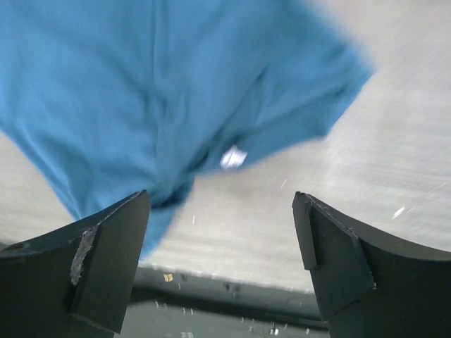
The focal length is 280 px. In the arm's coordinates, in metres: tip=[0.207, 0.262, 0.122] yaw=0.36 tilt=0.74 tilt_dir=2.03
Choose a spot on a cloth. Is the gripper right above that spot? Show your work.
Cloth: at (129, 96)
Going straight down, the gripper lands at: (234, 171)
Offset right in the picture ≈ -0.098 m
Offset up in the picture ≈ 0.068 m
Picture right, in the arm's axes = (cos(yaw), sin(yaw)) = (cos(0.36), sin(0.36)) = (0.936, 0.352)
Picture up, in the arm's axes = (-sin(yaw), cos(yaw)) = (-0.352, 0.936)
Move = offset right × picture right + offset up × picture up = -0.098 × (0.936, 0.352) + 0.068 × (-0.352, 0.936) = (-0.116, 0.029) m
New position = tip + move = (0.207, 0.262) + (-0.116, 0.029) = (0.091, 0.291) m
Length of the move = √((-0.116)² + 0.029²) = 0.120 m
Lined up (within 0.02 m)? 0.120 ≥ 0.02, so no
